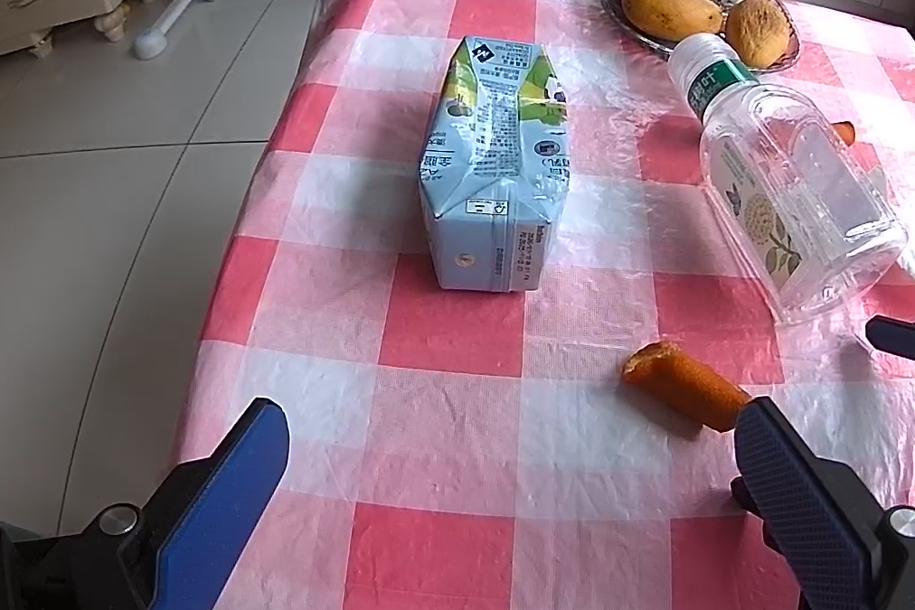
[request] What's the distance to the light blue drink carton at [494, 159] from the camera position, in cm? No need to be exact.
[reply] 23
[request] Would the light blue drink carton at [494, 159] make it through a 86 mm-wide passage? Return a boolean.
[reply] true
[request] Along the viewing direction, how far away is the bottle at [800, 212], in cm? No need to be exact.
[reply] 20
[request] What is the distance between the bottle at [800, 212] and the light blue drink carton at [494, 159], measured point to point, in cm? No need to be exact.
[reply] 13
